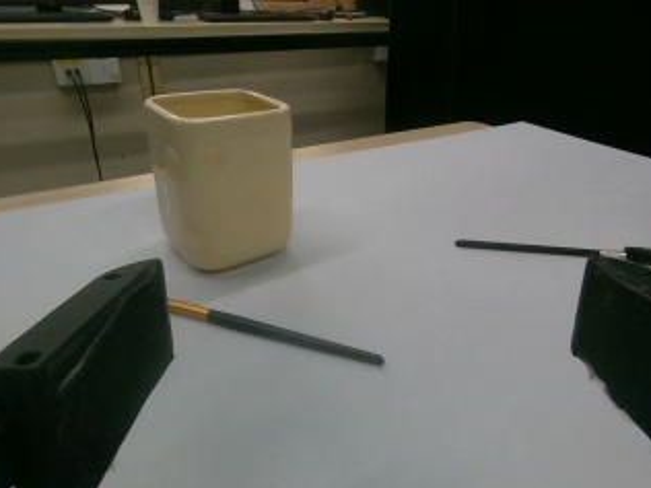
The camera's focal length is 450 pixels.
### Any idea how wide the cup at 219,130 is?
9.2cm.

### In the real world, how long is the cup at 219,130?
13.3cm.

### Depth of the cup at 219,130 from the viewer?
26.9cm.

